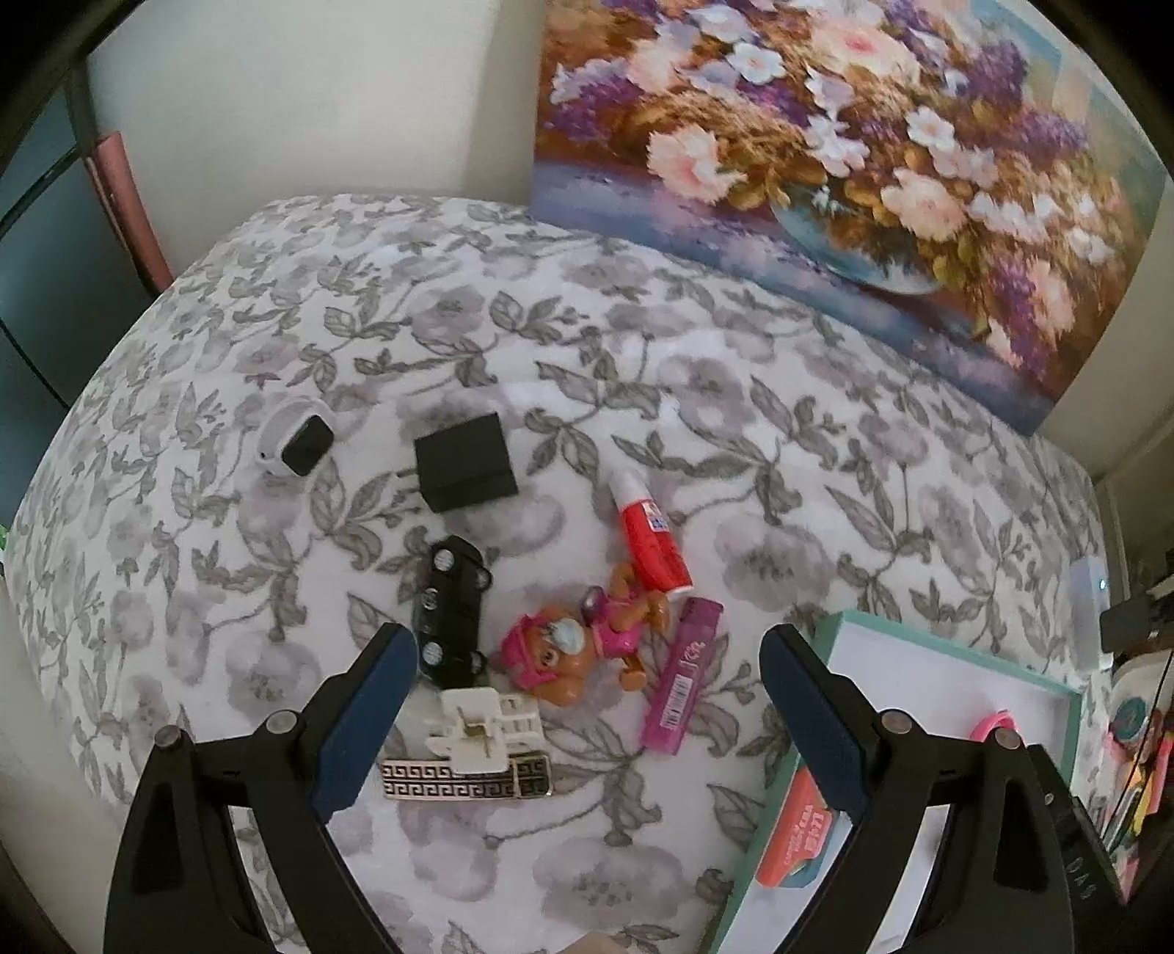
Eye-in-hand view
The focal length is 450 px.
In pixel coordinates, is x of the black toy car minus x of the red tube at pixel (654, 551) negative or positive? negative
The arm sets a ruler down so it separates the red tube from the black toy car. Which side of the ruler is the black toy car on in the image, right or left? left
